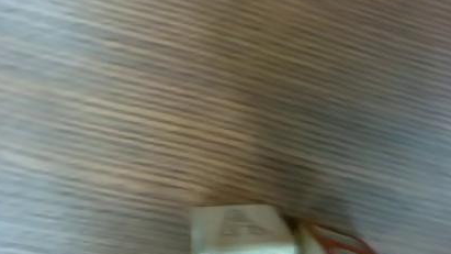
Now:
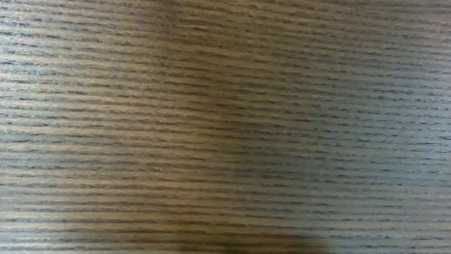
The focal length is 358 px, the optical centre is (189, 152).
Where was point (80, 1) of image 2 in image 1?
out of view
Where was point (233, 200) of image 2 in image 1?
[268, 127]
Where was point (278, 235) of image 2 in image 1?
[298, 167]
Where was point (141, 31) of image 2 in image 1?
out of view
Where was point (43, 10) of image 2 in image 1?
out of view
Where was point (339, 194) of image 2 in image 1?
[357, 142]
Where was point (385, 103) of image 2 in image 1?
[412, 71]
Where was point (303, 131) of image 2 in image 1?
[338, 80]
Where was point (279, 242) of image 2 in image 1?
[298, 173]
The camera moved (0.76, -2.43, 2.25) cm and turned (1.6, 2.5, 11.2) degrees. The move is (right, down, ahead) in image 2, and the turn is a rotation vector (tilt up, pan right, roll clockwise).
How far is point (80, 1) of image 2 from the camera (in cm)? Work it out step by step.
Match in image 1: out of view, so can't triangulate
Estimated depth ≈ 8.7 cm
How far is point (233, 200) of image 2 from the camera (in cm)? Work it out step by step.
Match in image 1: (268, 127)
Lens distortion: small
Corrected for the turn = (268, 127) rotated by (-1.6, -2.5, -11.2) degrees = (246, 124)
Parallax in y = 124 − 200 = -76 px
Pixels from centre = 124 − 152 = -28 px
Depth = (focal length × move down − pixels from centre × move ahead) / parallax = (358 × (-2.43) − (-28) × 2.25) / (-76) = (-869.94 − (-63)) / (-76) = -806.94 / (-76) = 10.6 cm
